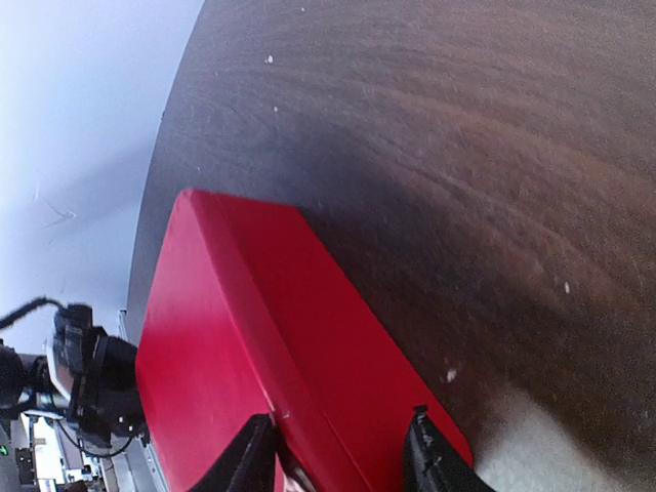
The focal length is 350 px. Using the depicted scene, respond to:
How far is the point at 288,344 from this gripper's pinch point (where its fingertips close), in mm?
33

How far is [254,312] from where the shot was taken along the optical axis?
115mm

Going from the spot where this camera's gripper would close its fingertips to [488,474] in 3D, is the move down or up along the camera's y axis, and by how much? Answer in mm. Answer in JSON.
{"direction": "down", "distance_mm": 31}

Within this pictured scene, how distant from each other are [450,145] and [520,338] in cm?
7.7

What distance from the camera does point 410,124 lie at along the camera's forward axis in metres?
0.144

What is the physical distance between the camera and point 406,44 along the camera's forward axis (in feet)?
0.485

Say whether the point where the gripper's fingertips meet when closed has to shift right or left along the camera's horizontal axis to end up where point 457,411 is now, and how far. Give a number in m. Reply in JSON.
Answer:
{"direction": "right", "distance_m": 0.045}

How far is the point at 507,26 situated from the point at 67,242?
0.727 metres

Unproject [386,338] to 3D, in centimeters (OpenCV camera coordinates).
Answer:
(2.2, 3.9, 13.9)

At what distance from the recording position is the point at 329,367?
4.39 inches

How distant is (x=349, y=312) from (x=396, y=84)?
0.107m

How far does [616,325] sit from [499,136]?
76 mm

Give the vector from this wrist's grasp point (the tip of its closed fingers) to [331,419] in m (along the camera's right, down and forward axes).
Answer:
(-0.002, -0.003, 0.002)

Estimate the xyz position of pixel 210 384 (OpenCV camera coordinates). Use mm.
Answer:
(-48, 56, 124)

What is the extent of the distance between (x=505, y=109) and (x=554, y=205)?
0.133 ft

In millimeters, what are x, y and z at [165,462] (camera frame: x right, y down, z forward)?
(-110, 144, 179)

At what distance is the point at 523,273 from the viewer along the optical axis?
104 mm

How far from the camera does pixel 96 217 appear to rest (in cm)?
55.7

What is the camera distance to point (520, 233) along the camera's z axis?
10.6 cm

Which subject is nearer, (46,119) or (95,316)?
(46,119)

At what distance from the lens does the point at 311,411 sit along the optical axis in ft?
0.306

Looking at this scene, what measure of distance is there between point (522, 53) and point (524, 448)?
0.144m

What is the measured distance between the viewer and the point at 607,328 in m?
0.081

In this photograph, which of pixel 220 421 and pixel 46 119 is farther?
pixel 46 119

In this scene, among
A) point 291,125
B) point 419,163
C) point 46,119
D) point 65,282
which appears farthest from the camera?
point 65,282

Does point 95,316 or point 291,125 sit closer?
point 291,125

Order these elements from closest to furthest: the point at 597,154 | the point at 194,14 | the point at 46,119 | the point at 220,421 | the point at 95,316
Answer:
the point at 597,154
the point at 220,421
the point at 46,119
the point at 194,14
the point at 95,316
